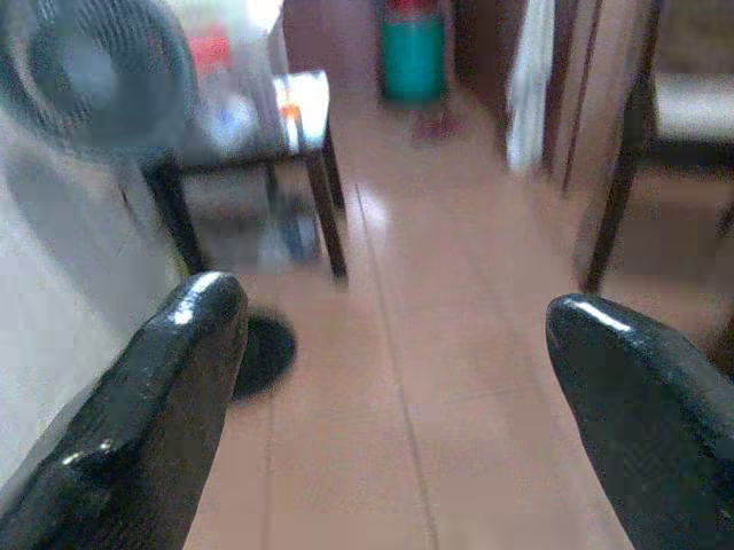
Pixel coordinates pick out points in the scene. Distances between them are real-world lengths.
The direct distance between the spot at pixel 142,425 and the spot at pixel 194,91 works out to 70.6 cm.
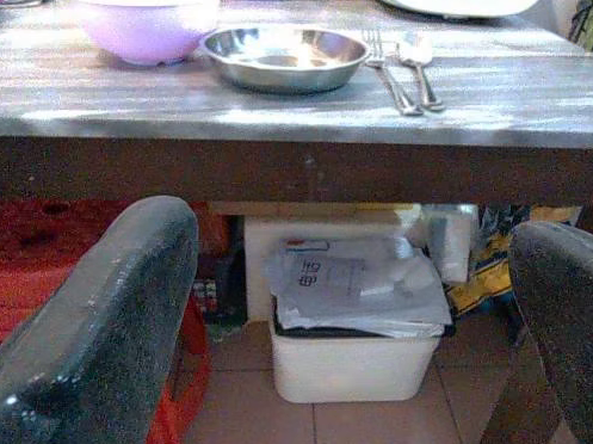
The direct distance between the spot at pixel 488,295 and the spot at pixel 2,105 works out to 87.0 cm.
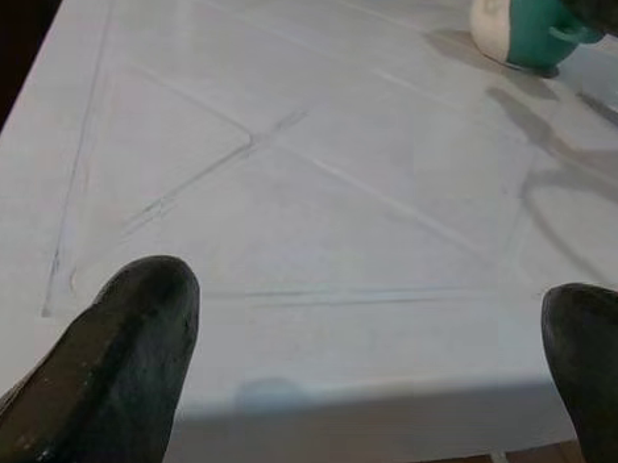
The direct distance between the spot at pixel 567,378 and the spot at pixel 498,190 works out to 15.0 cm.
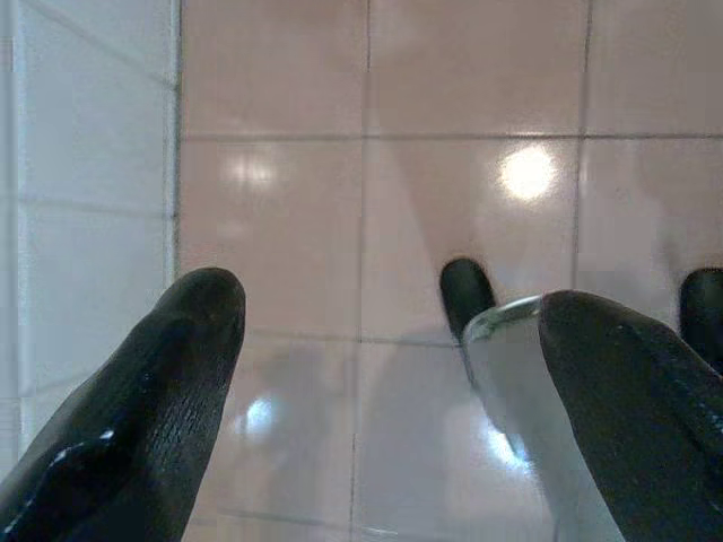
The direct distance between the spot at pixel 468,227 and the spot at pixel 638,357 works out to 56.5 cm.
